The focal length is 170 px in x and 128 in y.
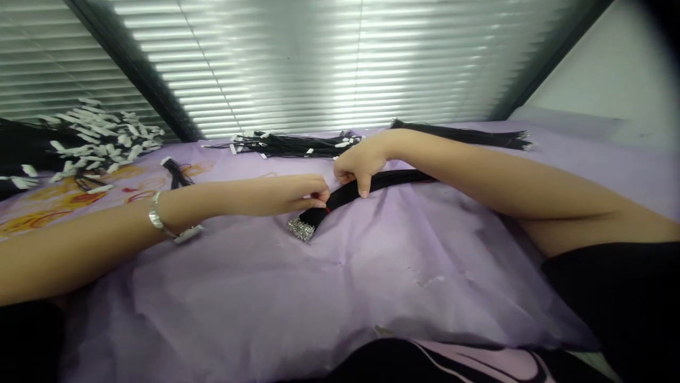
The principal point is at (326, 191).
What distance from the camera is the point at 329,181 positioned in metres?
0.307

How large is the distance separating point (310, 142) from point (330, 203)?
0.927ft

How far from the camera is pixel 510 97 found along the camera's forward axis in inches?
21.16

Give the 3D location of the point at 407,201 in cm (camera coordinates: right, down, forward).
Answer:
(11.3, 1.9, 23.3)

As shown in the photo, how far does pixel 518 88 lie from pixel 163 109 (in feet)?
3.424

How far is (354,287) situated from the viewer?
0.151 meters

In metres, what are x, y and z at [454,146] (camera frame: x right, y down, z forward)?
(0.131, -0.061, 0.171)

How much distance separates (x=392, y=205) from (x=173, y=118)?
0.665 meters

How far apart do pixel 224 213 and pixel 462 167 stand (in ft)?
0.789

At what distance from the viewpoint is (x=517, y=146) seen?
1.217 feet

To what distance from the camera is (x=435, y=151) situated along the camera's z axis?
0.572ft

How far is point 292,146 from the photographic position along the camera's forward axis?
0.425 m

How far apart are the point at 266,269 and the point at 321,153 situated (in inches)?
12.55

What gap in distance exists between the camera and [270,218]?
8.96 inches

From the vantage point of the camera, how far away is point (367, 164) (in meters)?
0.209

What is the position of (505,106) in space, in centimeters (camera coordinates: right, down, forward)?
(59.4, -37.4, 55.3)

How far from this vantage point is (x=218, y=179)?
1.057ft
